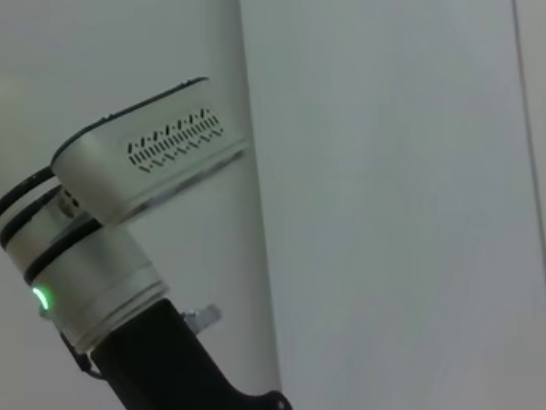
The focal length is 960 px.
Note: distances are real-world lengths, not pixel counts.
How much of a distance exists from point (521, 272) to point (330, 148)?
263mm

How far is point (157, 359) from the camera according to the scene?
1.509ft

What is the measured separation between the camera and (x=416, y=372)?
842mm

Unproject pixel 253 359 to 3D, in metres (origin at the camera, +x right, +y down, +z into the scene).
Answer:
(-0.022, 0.169, 1.058)

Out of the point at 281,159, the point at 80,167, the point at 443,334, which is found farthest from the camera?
the point at 281,159

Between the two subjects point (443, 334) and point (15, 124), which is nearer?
point (15, 124)

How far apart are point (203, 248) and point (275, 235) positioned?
78 mm

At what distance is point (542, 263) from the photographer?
704 mm

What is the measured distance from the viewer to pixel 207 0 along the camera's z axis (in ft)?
3.388

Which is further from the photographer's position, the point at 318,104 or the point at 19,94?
the point at 318,104

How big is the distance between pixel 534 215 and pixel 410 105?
161mm

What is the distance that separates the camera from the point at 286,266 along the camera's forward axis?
1.026 meters

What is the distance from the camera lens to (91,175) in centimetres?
42.2

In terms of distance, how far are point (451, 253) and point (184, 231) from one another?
336 mm

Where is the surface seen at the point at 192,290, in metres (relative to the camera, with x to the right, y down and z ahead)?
(-0.086, 0.091, 1.028)

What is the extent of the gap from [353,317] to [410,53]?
0.262 m

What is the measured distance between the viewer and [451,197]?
78.1cm

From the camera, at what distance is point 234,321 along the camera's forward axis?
1.050 meters

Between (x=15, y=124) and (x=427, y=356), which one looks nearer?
(x=15, y=124)

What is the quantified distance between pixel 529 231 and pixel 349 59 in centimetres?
25.8

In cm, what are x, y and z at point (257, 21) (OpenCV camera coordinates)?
(-1.6, -19.6, 102.2)

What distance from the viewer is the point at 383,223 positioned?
86.5 cm

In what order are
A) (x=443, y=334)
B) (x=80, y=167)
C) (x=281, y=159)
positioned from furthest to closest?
(x=281, y=159), (x=443, y=334), (x=80, y=167)
